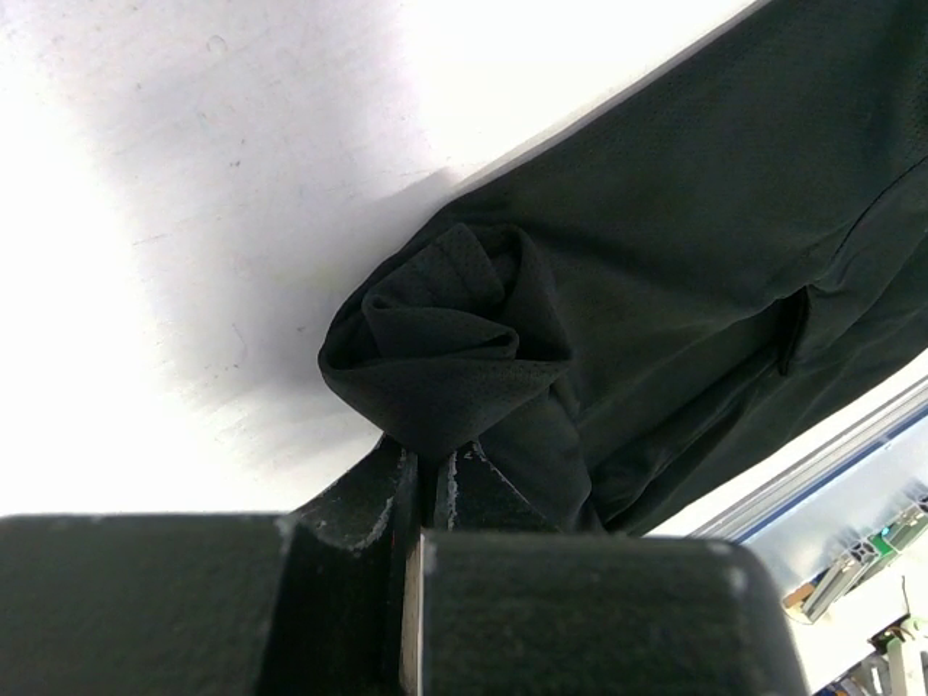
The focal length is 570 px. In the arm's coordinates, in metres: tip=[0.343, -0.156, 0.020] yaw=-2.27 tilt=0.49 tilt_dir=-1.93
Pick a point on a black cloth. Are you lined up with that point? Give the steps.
Black cloth: at (635, 312)
Going straight down, the gripper lands at: (424, 394)
Offset right in the image ≈ 0.065 m
Offset up in the image ≈ 0.010 m
Image right, in the arm's axes = (cos(yaw), sin(yaw)) = (cos(-2.27), sin(-2.27)) = (-0.644, -0.765)
Image up, in the arm's axes = (-sin(yaw), cos(yaw)) = (0.765, -0.644)
Move = offset right × image right + offset up × image up = 0.065 × (-0.644, -0.765) + 0.010 × (0.765, -0.644) = (-0.034, -0.056) m
New position = tip + move = (0.343, -0.156) + (-0.034, -0.056) = (0.309, -0.212) m
Length of the move = √((-0.034)² + (-0.056)²) = 0.066 m
Lined up (within 0.02 m)? 0.066 ≥ 0.02, so no
